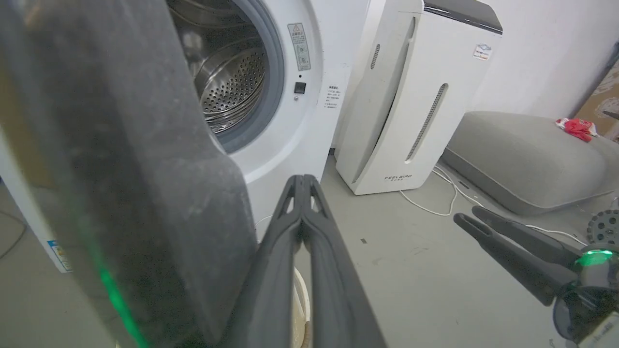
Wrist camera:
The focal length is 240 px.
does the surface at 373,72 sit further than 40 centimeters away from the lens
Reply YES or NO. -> YES.
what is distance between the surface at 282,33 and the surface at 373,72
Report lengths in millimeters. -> 549 millimeters
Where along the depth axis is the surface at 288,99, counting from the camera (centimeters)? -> 47.9 centimeters.
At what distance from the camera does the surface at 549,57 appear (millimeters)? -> The depth is 1157 millimeters.
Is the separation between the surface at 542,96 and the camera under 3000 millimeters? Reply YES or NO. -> YES.
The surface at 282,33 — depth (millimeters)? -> The depth is 404 millimeters.
